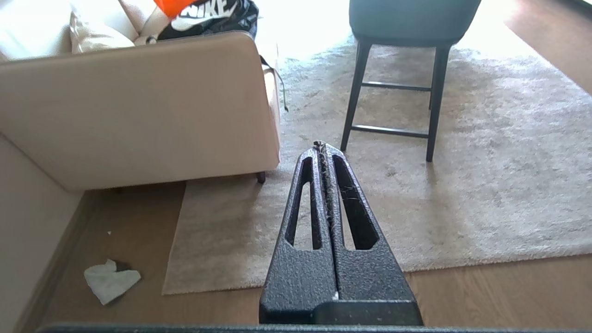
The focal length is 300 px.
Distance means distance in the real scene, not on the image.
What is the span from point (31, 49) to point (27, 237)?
0.601m

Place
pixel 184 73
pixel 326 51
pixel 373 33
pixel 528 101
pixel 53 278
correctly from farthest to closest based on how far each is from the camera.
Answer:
pixel 326 51 > pixel 528 101 > pixel 53 278 > pixel 373 33 > pixel 184 73

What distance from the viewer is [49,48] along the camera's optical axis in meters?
0.933

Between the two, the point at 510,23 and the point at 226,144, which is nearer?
the point at 226,144

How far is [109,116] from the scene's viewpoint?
89.9 centimetres

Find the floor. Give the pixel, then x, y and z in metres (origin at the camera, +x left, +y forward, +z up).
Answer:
(485, 291), at (-0.587, 0.920, -0.381)

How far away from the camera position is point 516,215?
3.510ft

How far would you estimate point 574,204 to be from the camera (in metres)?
1.087

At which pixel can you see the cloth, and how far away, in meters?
(111, 280), 1.020 meters

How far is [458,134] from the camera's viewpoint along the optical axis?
1349 millimetres

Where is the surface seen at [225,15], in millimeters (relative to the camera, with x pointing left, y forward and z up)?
(298, 1226, 635)

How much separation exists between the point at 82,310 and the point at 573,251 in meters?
1.654

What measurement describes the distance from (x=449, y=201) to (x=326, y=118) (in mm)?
682

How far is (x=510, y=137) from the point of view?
1.307 metres

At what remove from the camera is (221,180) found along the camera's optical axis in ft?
4.276

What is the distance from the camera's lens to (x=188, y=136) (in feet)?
3.214

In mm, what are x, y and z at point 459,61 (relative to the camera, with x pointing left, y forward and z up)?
(-948, 1726, 631)

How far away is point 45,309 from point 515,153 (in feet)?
6.161

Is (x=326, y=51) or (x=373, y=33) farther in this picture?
(x=326, y=51)
